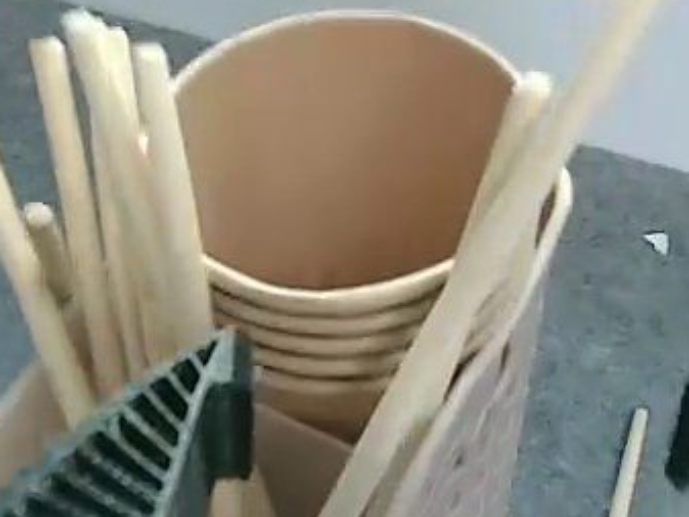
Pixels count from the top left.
depth of pixel (548, 356): 38 cm
pixel (600, 485)-to-pixel (133, 25) depth gap: 22 cm
farther object (pixel (618, 156) | pixel (138, 411)): pixel (618, 156)
pixel (550, 325) depth (from camera): 39 cm
